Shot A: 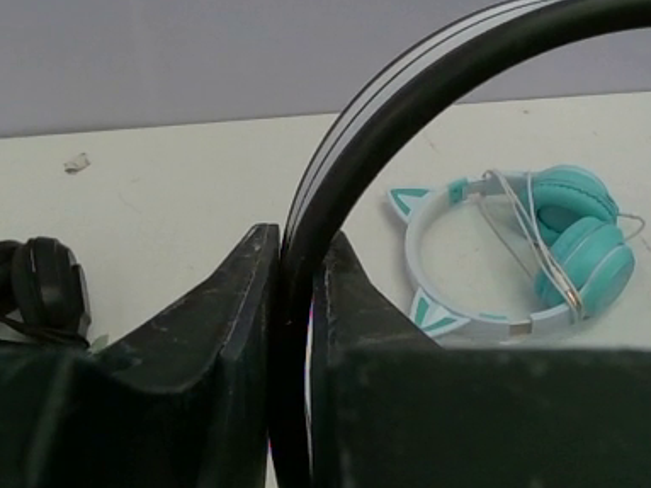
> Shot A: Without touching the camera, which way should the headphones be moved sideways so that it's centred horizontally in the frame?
Left
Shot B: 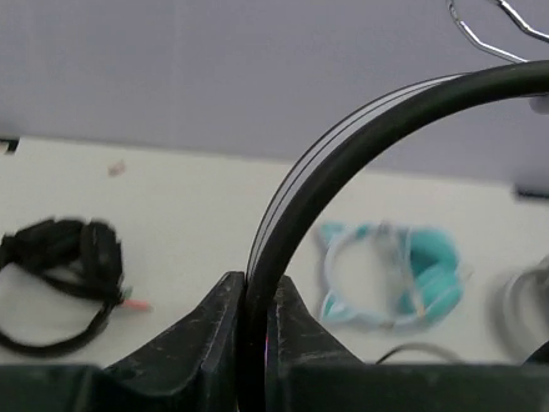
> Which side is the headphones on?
Right
